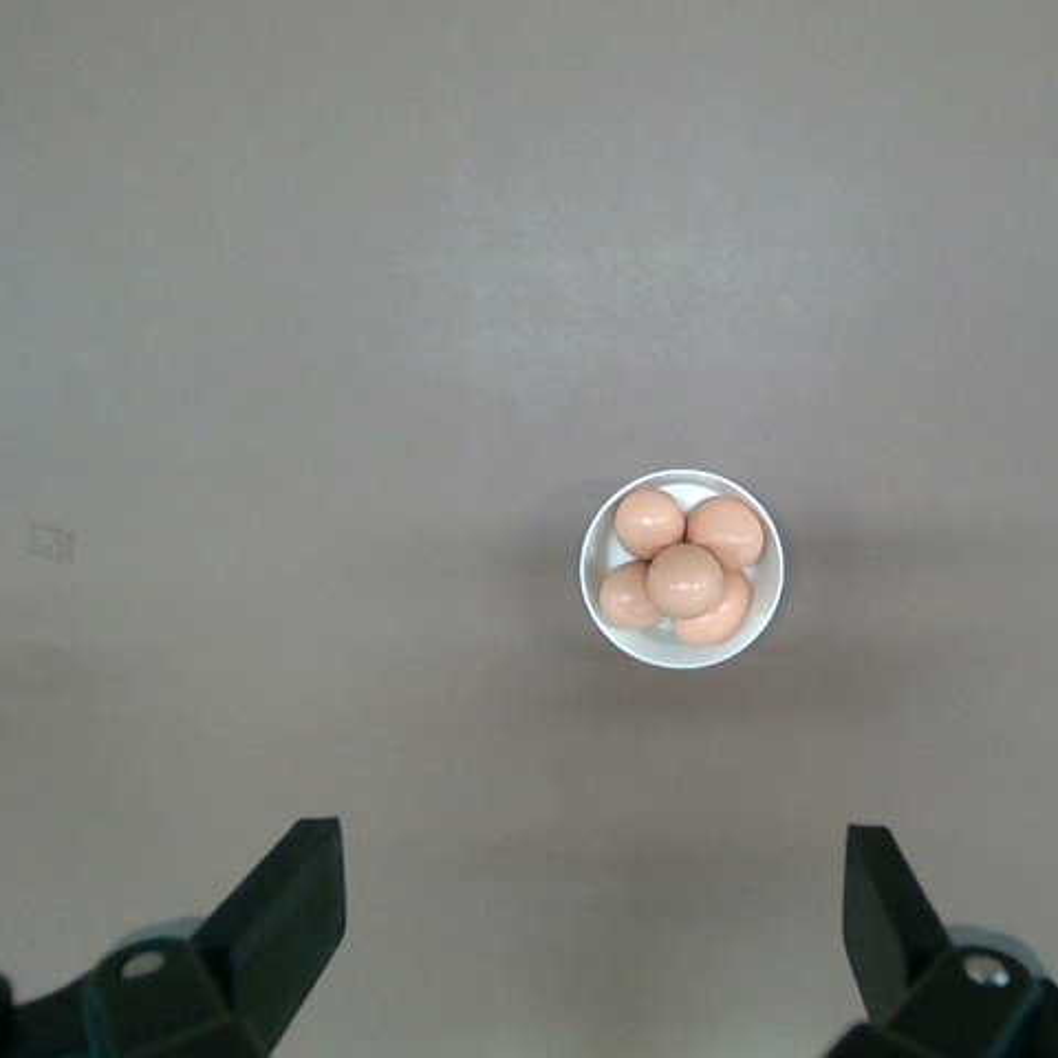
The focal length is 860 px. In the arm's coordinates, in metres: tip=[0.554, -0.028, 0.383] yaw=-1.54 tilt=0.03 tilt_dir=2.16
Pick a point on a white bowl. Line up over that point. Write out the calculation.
White bowl: at (655, 644)
Where the gripper would land: (648, 563)
Offset right in the image ≈ 0.003 m
Offset up in the image ≈ -0.055 m
Image right, in the arm's axes = (cos(yaw), sin(yaw)) = (cos(-1.54), sin(-1.54)) = (0.031, -1.000)
Image up, in the arm's axes = (-sin(yaw), cos(yaw)) = (1.000, 0.031)
Move = offset right × image right + offset up × image up = 0.003 × (0.031, -1.000) + (-0.055) × (1.000, 0.031) = (-0.055, -0.005) m
New position = tip + move = (0.554, -0.028) + (-0.055, -0.005) = (0.499, -0.033) m
Distance to move = √((-0.055)² + (-0.005)²) = 0.055 m
Already lined up (within 0.02 m)? 0.055 ≥ 0.02, so no
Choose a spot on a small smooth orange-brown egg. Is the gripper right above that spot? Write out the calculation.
Small smooth orange-brown egg: at (684, 574)
Where the gripper would land: (648, 563)
Offset right in the image ≈ 0.020 m
Offset up in the image ≈ -0.004 m
Image right, in the arm's axes = (cos(yaw), sin(yaw)) = (cos(-1.54), sin(-1.54)) = (0.031, -1.000)
Image up, in the arm's axes = (-sin(yaw), cos(yaw)) = (1.000, 0.031)
Move = offset right × image right + offset up × image up = 0.020 × (0.031, -1.000) + (-0.004) × (1.000, 0.031) = (-0.003, -0.020) m
New position = tip + move = (0.554, -0.028) + (-0.003, -0.020) = (0.551, -0.048) m
Distance to move = √((-0.003)² + (-0.020)²) = 0.02022 m
Lined up (within 0.02 m)? 0.02022 ≥ 0.02, so no
